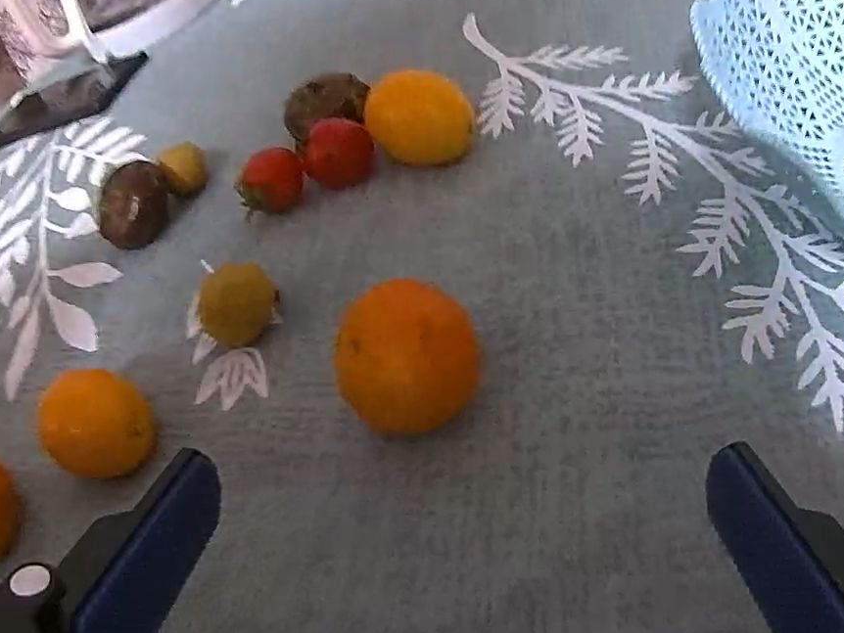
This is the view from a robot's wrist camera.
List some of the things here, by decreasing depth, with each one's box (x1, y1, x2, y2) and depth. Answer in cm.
1. dark brown fruit: [284, 72, 369, 150], 25.9 cm
2. dark brown fruit: [98, 160, 170, 249], 23.5 cm
3. red cherry tomato: [303, 117, 374, 189], 23.1 cm
4. red cherry tomato: [236, 147, 304, 213], 22.9 cm
5. orange fruit: [363, 70, 475, 166], 22.2 cm
6. orange fruit: [37, 369, 156, 480], 15.4 cm
7. orange fruit: [334, 279, 481, 435], 14.3 cm

